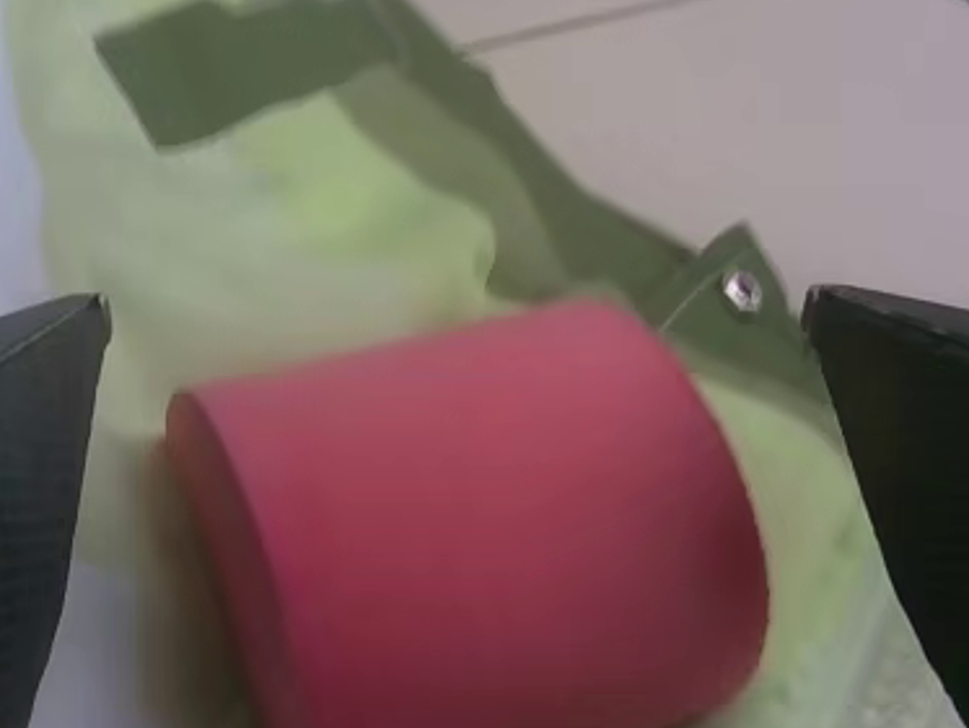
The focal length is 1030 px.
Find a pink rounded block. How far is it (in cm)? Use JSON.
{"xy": [480, 532], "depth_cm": 9.1}
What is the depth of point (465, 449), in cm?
9.6
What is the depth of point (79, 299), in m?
0.088
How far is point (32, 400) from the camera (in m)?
0.078
